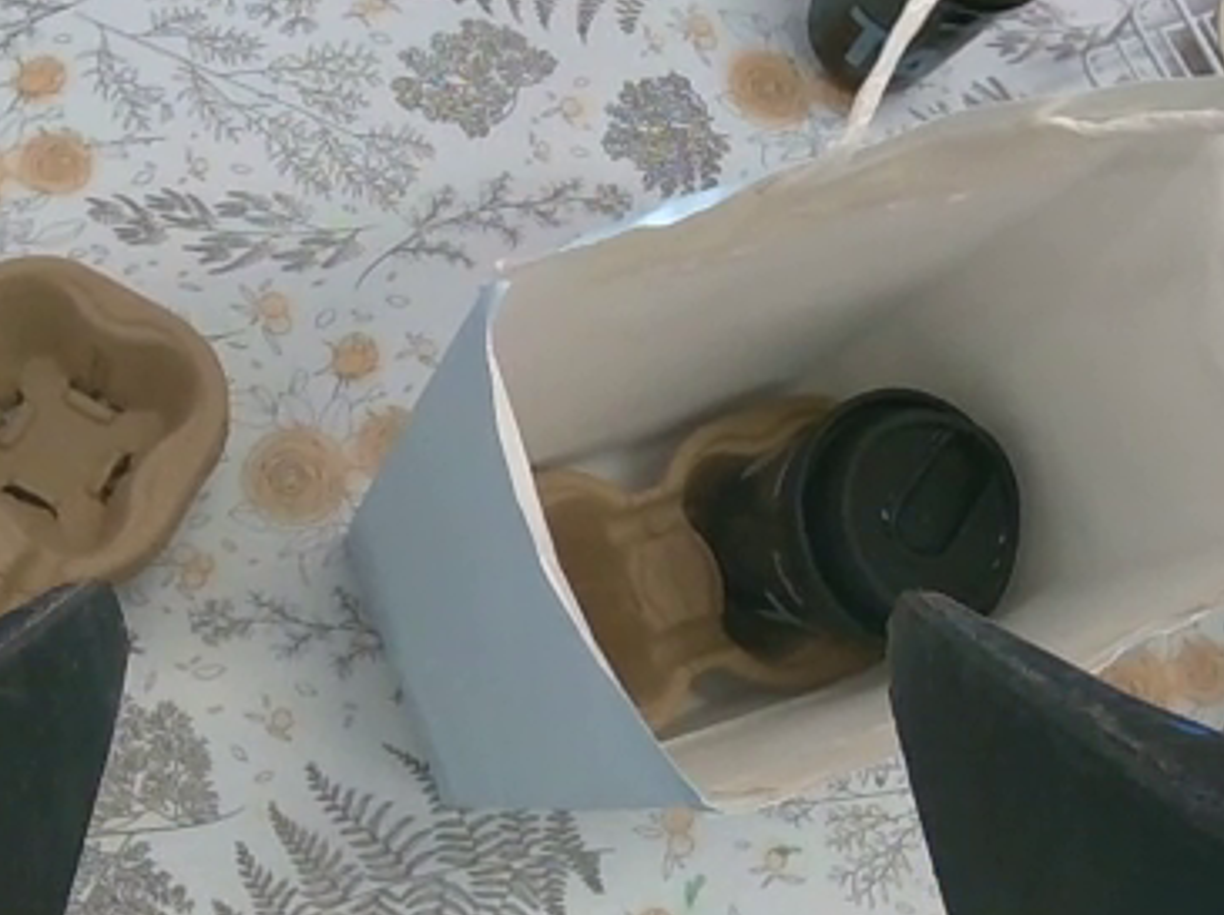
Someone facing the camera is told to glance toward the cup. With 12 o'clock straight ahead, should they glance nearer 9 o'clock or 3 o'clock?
9 o'clock
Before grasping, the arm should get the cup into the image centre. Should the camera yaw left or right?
right
